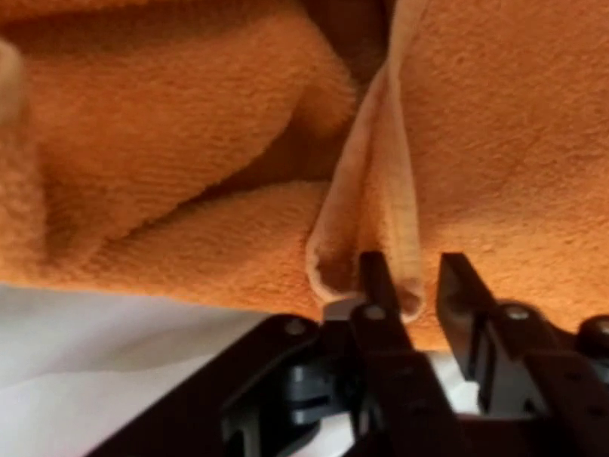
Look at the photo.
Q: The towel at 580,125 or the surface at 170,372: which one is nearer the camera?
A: The towel at 580,125
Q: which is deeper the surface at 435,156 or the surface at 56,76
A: The surface at 435,156
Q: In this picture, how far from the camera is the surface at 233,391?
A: Roughly 0.099 meters
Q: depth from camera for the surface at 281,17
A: Roughly 0.140 meters
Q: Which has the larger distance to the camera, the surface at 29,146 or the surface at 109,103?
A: The surface at 109,103
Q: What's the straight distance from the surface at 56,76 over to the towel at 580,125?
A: Roughly 0.129 meters
